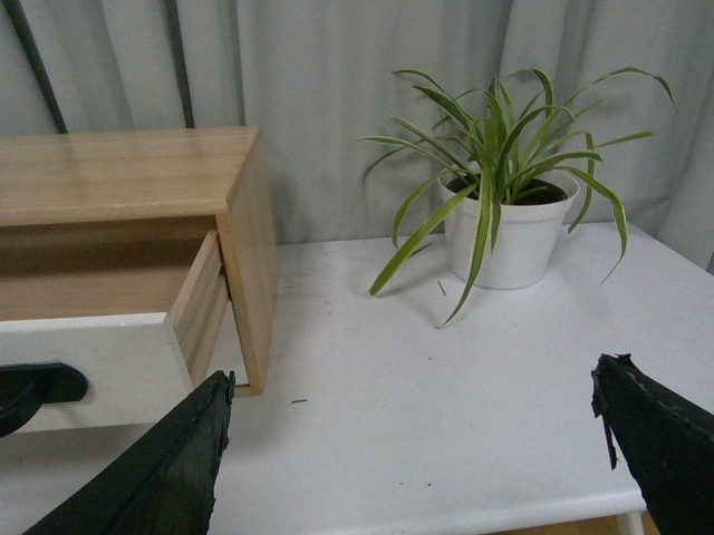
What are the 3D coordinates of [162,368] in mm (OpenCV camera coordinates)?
(-99, 48, 224)

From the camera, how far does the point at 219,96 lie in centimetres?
58.3

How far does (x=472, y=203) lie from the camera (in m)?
0.546

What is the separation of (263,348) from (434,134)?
39.6 cm

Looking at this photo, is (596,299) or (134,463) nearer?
(134,463)

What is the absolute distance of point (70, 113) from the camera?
1.883ft

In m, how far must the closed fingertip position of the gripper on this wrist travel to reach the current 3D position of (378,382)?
0.376

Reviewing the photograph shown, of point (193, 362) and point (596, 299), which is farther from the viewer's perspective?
point (596, 299)

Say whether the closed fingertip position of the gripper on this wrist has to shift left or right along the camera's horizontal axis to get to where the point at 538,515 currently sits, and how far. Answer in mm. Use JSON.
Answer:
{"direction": "right", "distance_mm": 133}

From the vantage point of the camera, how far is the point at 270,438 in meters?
0.405

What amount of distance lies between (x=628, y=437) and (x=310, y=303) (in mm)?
519

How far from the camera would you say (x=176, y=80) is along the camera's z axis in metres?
0.574

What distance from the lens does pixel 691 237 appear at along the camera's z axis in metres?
0.680

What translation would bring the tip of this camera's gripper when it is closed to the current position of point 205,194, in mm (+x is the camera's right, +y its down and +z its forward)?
(-127, -84, 247)

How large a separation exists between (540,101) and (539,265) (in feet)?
0.758

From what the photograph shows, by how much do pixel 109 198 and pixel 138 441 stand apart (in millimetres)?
323

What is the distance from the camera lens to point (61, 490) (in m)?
0.365

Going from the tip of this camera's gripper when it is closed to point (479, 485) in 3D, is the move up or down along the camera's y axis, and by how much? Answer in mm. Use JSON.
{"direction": "down", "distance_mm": 152}

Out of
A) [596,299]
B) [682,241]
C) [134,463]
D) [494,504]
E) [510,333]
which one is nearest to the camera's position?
[134,463]

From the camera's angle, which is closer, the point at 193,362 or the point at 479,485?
the point at 193,362

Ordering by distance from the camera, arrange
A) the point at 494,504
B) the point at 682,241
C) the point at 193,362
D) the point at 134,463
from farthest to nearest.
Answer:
the point at 682,241 → the point at 494,504 → the point at 193,362 → the point at 134,463

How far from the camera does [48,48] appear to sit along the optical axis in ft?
1.745

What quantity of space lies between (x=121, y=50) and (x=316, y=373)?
0.455 metres

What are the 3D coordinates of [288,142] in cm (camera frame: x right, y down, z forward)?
(-9.9, -18.7, 63.4)

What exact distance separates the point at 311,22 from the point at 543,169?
344 millimetres

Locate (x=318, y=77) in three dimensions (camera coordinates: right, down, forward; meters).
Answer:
(-0.052, -0.261, 0.590)

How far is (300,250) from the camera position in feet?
2.370
